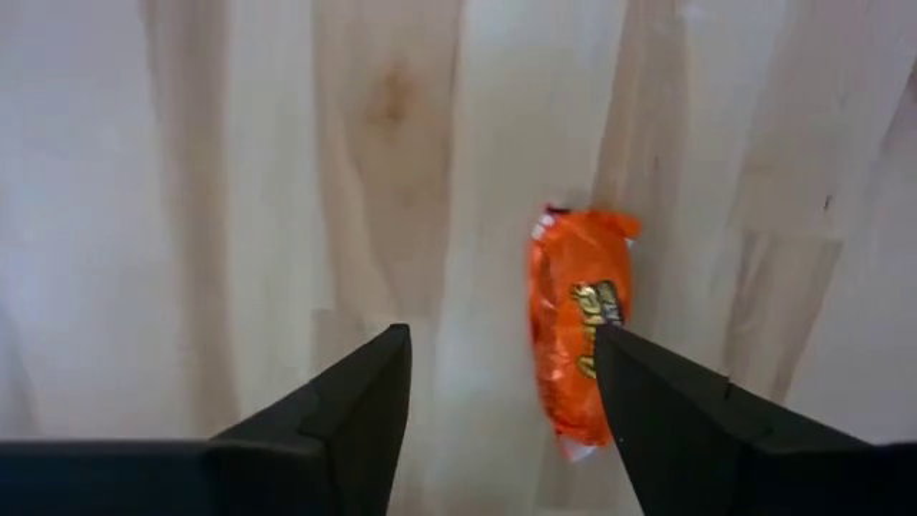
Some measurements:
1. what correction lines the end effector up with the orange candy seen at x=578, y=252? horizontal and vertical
right 2.4 cm and up 1.1 cm
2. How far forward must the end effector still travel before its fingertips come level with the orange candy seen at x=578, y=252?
~3.5 cm
